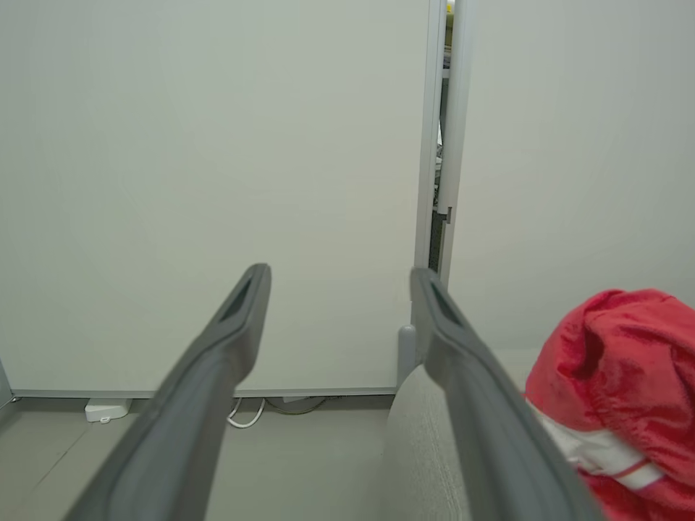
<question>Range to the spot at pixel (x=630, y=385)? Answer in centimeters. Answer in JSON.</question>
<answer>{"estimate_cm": 21.7}</answer>
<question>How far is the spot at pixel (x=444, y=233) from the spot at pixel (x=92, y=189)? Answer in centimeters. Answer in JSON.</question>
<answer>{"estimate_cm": 69.4}</answer>
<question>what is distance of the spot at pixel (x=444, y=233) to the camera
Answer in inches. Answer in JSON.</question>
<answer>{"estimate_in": 28.3}</answer>
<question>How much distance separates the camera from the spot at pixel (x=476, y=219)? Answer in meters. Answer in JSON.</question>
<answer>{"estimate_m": 0.710}</answer>
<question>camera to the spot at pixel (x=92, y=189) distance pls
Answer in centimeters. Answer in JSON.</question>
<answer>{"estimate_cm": 66.9}</answer>
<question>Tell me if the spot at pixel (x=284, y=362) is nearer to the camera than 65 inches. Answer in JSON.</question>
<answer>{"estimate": true}</answer>
